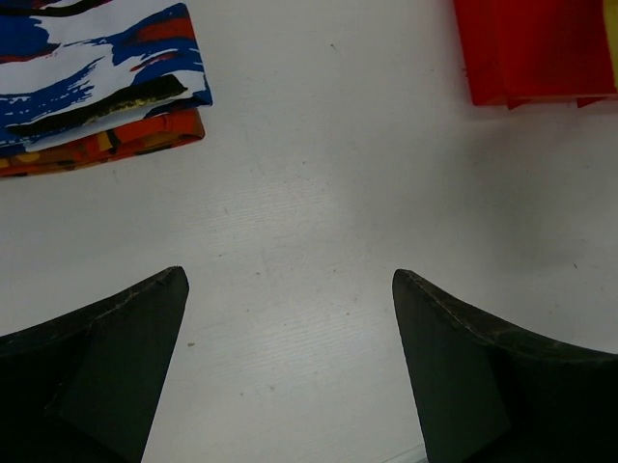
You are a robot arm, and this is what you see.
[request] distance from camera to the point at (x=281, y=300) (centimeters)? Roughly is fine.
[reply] 44 centimeters.
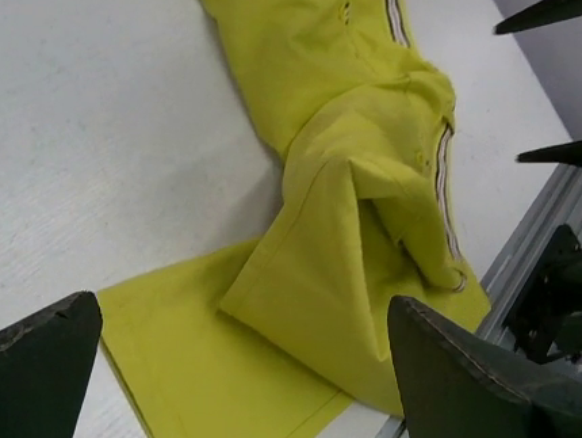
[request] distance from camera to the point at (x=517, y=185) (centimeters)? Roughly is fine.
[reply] 68 centimeters.
